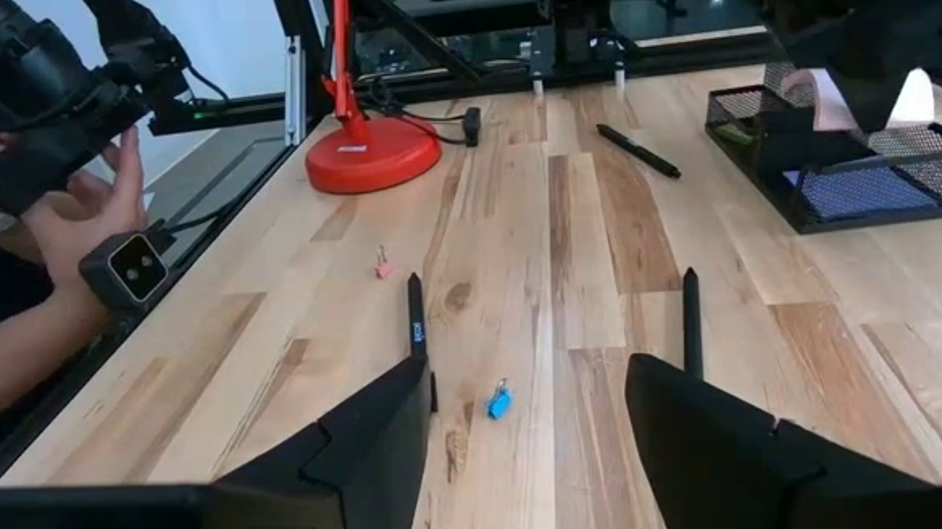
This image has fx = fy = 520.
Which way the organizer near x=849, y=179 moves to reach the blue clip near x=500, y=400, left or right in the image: left.
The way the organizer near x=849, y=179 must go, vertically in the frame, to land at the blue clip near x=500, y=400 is down.
